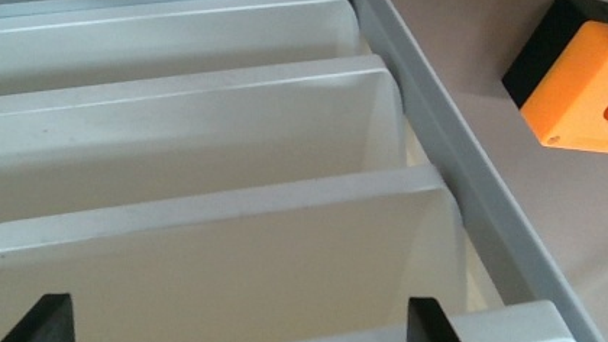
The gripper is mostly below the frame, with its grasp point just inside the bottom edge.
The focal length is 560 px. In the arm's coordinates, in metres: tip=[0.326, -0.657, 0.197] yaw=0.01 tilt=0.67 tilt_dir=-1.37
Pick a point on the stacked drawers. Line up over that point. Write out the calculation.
Stacked drawers: pixel (129, 138)
Spot straight below the gripper: (241, 327)
Gap right in the image: about -0.040 m
Gap up in the image: about -0.024 m (as if seen from straight overhead; perspective puts the point's pixel above the landing spot)
Image right, in the arm's axes = (cos(yaw), sin(yaw)) = (cos(0.01), sin(0.01)) = (1.000, 0.010)
Image up, in the arm's axes = (-sin(yaw), cos(yaw)) = (-0.010, 1.000)
Move = gap right * image right + gap up * image up = -0.040 * (1.000, 0.010) + (-0.024) * (-0.010, 1.000) = (-0.040, -0.024) m
New position = tip + move = (0.326, -0.657) + (-0.040, -0.024) = (0.286, -0.681) m
Distance to move = sqrt((-0.040)^2 + (-0.024)^2) = 0.047 m
Lined up before the move (within 0.02 m)? 0.047 >= 0.02, so no
